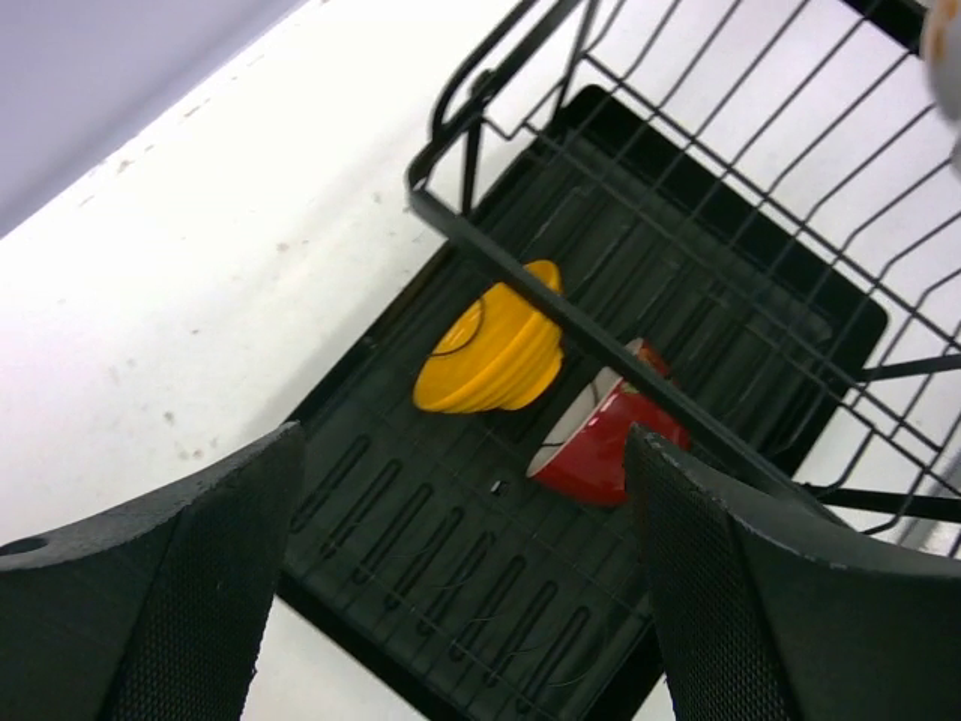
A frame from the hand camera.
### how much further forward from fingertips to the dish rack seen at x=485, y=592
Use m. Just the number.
0.083

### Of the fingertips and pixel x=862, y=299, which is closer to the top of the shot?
Pixel x=862, y=299

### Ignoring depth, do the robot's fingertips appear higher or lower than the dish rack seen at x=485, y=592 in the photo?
Higher

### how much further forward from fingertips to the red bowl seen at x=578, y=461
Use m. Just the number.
0.103

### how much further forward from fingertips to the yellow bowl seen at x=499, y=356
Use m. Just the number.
0.143

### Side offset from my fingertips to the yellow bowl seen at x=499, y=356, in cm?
right 1.4

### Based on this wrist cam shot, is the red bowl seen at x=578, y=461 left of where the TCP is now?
No

